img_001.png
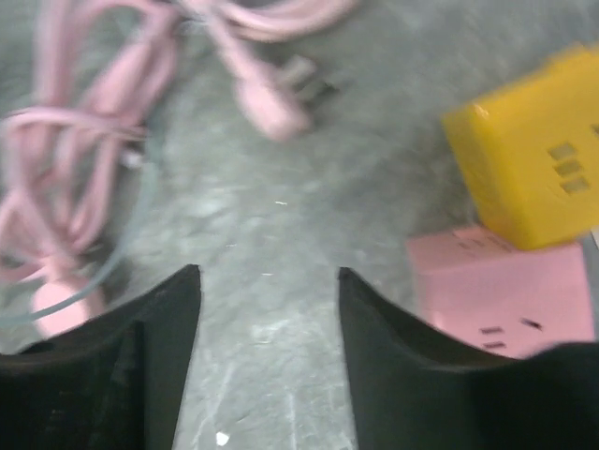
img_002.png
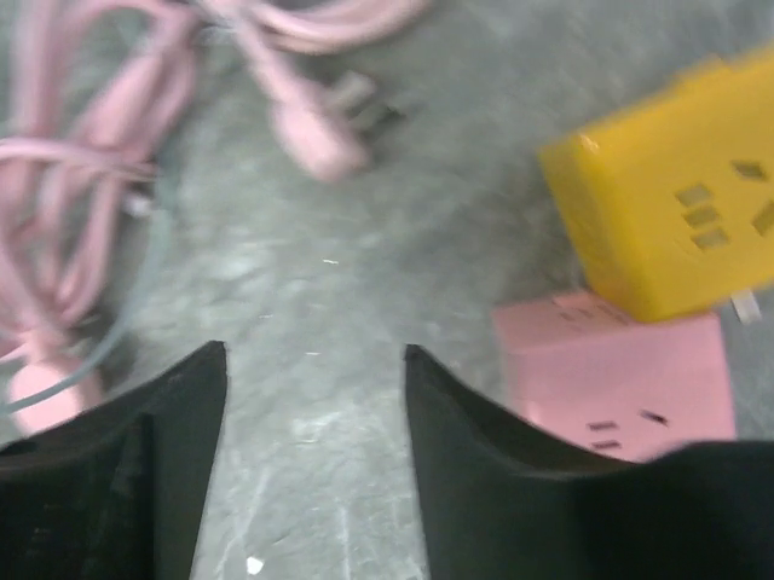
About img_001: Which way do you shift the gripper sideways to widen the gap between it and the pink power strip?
left
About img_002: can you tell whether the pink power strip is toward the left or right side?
right
